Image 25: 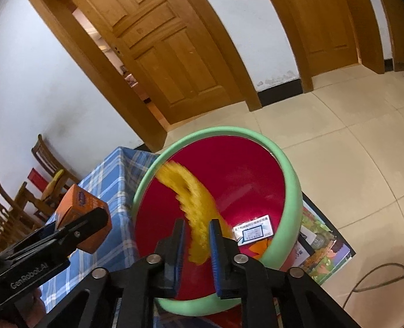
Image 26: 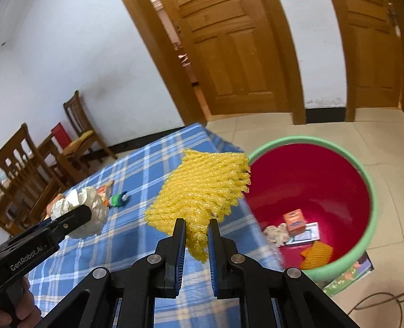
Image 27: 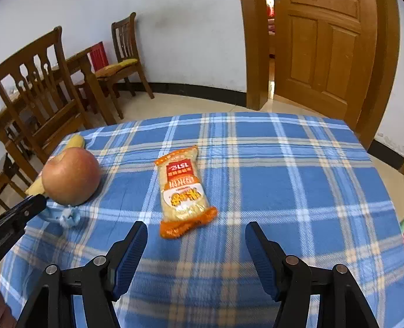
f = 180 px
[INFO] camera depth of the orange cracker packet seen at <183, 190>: 15 cm
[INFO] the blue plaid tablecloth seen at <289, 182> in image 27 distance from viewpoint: 17 cm
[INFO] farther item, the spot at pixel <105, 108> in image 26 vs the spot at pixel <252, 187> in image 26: the spot at pixel <105, 108> in image 26
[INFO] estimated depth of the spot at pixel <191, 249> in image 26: 11 cm
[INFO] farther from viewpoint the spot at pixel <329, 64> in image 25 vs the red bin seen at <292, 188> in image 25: the spot at pixel <329, 64> in image 25
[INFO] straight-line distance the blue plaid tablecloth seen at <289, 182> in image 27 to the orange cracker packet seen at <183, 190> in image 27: 11 cm
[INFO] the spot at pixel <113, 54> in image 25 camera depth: 131 cm
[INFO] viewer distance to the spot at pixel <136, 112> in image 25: 136 cm
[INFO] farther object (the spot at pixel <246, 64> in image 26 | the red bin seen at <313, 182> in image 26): the spot at pixel <246, 64> in image 26
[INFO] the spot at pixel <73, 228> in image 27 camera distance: 16 cm
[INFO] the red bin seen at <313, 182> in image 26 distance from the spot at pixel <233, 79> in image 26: 134 cm
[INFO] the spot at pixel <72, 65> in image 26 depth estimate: 127 cm
